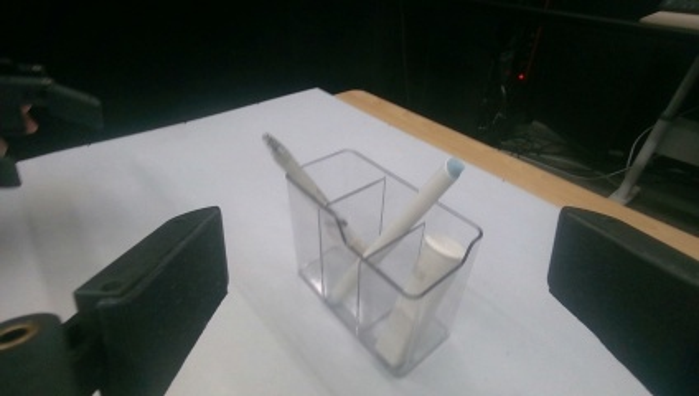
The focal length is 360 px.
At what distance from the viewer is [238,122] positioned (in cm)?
55.6

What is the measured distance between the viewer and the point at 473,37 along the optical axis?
1.507 metres

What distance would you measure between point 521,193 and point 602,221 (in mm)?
369

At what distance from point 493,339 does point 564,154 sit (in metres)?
1.883

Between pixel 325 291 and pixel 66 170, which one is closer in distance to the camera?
pixel 325 291

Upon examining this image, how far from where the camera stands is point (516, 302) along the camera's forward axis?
11.52 inches

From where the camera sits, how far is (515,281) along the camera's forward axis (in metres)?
0.312

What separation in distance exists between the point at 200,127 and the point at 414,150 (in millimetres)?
319

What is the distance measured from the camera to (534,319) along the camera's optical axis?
280mm

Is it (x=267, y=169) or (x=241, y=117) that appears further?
(x=241, y=117)

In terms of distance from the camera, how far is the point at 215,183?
1.382 ft

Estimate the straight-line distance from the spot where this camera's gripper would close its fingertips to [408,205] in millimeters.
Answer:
129

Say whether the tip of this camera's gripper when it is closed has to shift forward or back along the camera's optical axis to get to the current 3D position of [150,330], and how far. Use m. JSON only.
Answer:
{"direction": "back", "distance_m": 0.053}

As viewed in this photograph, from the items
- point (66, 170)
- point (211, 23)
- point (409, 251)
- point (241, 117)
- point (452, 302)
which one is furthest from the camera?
point (211, 23)

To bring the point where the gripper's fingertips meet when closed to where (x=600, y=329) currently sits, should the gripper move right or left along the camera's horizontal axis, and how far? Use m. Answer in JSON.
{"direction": "right", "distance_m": 0.045}

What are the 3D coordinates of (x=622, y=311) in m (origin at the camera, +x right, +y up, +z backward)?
(0.054, -0.023, -0.071)

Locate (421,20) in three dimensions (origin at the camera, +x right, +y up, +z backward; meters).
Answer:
(0.292, 0.718, -1.447)

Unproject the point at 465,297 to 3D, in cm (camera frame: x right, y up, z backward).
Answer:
(9.6, -8.3, -29.6)

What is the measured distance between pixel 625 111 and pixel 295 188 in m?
1.644

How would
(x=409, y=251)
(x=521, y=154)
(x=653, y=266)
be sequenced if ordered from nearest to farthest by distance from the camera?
(x=653, y=266) < (x=409, y=251) < (x=521, y=154)

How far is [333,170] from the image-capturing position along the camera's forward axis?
28.4 cm

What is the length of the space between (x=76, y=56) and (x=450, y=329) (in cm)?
74.9

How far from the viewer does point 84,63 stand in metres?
0.640

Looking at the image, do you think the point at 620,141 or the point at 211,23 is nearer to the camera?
the point at 211,23

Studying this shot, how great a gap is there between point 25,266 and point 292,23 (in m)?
0.861

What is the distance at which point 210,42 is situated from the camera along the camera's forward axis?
31.57 inches

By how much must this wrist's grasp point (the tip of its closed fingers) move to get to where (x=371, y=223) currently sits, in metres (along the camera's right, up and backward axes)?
(0.008, -0.013, -0.165)
